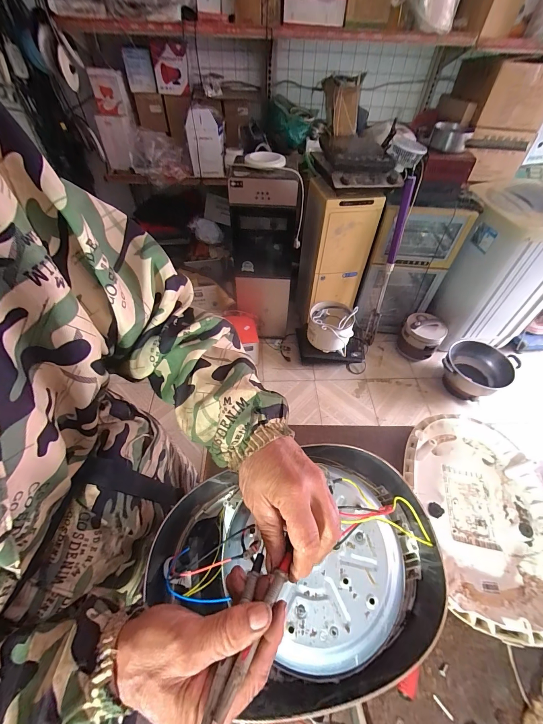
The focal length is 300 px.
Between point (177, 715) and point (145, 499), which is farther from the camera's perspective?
point (145, 499)

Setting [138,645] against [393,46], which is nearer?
[138,645]

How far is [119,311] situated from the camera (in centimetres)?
28.2

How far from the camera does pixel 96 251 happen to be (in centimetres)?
24.7

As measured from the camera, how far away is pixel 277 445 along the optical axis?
0.29 meters

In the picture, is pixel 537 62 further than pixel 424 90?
No

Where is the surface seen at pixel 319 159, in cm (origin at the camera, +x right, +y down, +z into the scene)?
(19.6, -83.2, 121.8)

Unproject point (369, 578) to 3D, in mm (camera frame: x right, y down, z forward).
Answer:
(110, 243, 332)

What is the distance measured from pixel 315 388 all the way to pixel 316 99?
4.237ft

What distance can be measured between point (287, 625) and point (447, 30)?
148.1 cm

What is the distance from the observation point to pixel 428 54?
102.1 cm

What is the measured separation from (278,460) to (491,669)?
493 millimetres

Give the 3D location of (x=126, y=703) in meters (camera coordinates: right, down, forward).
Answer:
(-0.098, 0.231, 0.200)

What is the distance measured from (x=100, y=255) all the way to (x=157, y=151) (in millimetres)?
1506

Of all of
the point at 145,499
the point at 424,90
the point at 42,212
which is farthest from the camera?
the point at 424,90

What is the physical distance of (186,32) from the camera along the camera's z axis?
3.346 ft

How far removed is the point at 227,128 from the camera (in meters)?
1.35

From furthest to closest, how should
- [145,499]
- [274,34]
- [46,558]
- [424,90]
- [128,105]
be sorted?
[128,105] > [424,90] > [274,34] > [145,499] > [46,558]

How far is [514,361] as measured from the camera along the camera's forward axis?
4.765 ft

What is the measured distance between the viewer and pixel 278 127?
1267 millimetres

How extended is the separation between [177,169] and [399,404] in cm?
160.5

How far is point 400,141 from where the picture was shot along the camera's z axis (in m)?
1.06

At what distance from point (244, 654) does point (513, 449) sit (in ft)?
2.01
